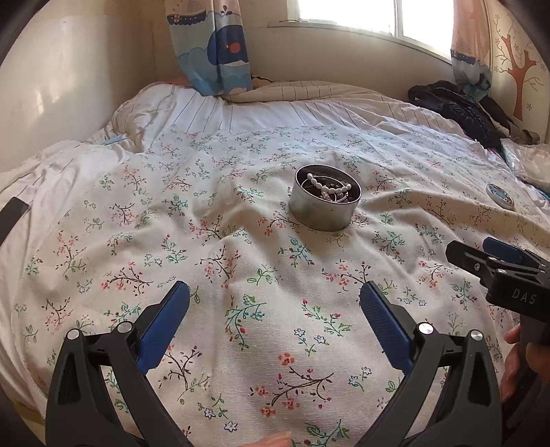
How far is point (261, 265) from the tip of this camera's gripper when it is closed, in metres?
0.090

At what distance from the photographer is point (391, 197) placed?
0.304 m

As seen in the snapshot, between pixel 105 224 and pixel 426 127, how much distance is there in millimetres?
1021

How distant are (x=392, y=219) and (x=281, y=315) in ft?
0.736

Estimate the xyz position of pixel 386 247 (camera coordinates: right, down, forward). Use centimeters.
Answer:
(14.8, 3.1, 24.8)

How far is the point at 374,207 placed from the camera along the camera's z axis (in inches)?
12.28

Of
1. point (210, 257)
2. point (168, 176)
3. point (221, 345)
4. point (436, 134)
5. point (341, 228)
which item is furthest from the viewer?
point (436, 134)

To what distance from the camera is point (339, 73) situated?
2.896ft

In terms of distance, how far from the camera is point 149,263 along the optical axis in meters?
0.218

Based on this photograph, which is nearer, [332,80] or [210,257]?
[210,257]

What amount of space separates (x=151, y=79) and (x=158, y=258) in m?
1.146

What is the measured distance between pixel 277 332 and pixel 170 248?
188 mm

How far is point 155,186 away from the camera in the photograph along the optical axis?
36.7 cm

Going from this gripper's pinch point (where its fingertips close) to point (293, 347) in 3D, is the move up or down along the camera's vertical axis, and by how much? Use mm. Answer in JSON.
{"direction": "down", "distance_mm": 61}

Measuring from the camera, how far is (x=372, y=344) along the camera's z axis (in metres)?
0.153

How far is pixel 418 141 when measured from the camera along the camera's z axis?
523 millimetres

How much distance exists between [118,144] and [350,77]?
111.4cm

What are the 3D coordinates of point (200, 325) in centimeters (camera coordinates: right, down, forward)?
(-6.9, 9.6, 17.6)

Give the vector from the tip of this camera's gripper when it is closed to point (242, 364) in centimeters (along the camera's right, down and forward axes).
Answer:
(-2.3, 7.2, 0.3)

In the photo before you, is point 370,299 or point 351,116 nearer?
point 370,299

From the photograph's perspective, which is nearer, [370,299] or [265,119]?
[370,299]

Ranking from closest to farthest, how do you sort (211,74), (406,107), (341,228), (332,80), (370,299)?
(370,299) < (341,228) < (406,107) < (211,74) < (332,80)

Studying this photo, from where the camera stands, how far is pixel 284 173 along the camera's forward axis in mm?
358

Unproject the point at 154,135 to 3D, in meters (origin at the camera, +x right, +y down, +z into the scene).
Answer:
(-0.343, -0.254, 0.505)

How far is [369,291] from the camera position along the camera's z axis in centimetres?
10.1

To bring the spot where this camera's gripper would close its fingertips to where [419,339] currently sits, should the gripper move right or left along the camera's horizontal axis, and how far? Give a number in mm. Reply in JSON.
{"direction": "right", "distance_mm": 56}

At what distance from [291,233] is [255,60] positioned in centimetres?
106.5
